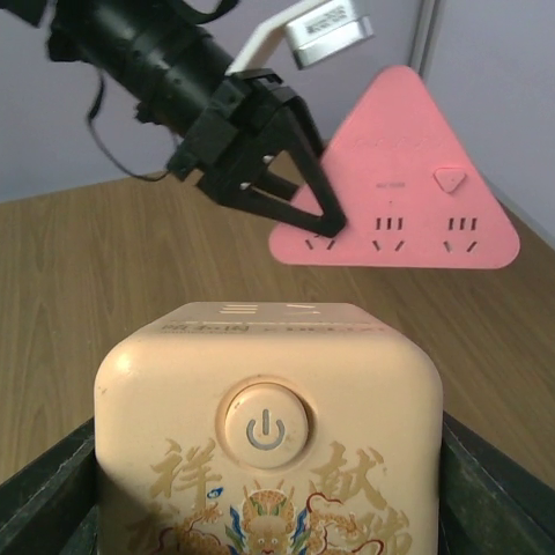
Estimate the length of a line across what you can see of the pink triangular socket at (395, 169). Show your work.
Real size ~ 11.8 cm
Edge pixels: (393, 265), (398, 65)
Apparent size = sqrt((398 - 393)**2 + (265 - 65)**2) = 200 px
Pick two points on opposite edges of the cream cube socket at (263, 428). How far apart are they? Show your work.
Real size ~ 5.6 cm
Edge pixels: (95, 428), (441, 428)
Apparent size = 441 - 95 = 346 px
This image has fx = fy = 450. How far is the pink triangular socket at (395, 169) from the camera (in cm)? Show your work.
Depth = focal length * real size / apparent size = 450 * 11.8 / 200 = 26.6 cm
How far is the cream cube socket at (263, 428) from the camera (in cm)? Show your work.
Depth = focal length * real size / apparent size = 450 * 5.6 / 346 = 7.3 cm
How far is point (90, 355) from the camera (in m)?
0.43
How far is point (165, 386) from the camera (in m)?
0.07
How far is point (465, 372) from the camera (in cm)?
41.0
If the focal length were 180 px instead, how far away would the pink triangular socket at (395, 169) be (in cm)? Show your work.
Depth = focal length * real size / apparent size = 180 * 11.8 / 200 = 10.6 cm
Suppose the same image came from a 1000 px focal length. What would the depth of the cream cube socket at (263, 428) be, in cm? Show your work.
Depth = focal length * real size / apparent size = 1000 * 5.6 / 346 = 16.2 cm
